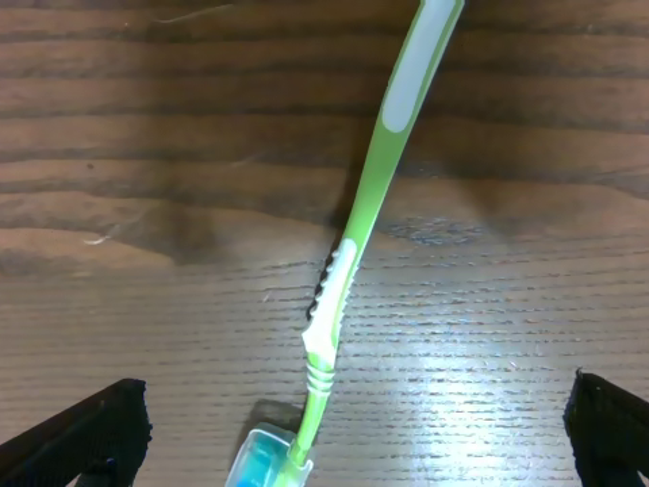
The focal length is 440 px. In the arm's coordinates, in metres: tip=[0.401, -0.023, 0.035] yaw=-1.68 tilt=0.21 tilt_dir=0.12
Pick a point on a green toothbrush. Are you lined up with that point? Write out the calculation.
Green toothbrush: pixel (352, 264)
Going straight down, the gripper lands at: (352, 317)
Error right in the picture ≈ 0.000 m
Error up in the picture ≈ 0.020 m
Picture right, in the arm's axes = (cos(yaw), sin(yaw)) = (cos(-1.68), sin(-1.68)) = (-0.109, -0.994)
Picture up, in the arm's axes = (-sin(yaw), cos(yaw)) = (0.994, -0.109)
Move = error right * picture right + error up * picture up = 0.000 * (-0.109, -0.994) + 0.020 * (0.994, -0.109) = (0.020, -0.002) m
Goal = tip + move = (0.401, -0.023) + (0.020, -0.002) = (0.421, -0.025) m
Length of the move = sqrt(0.020^2 + (-0.002)^2) = 0.02010 m
Lined up (within 0.02 m)? 0.02010 >= 0.02, so no
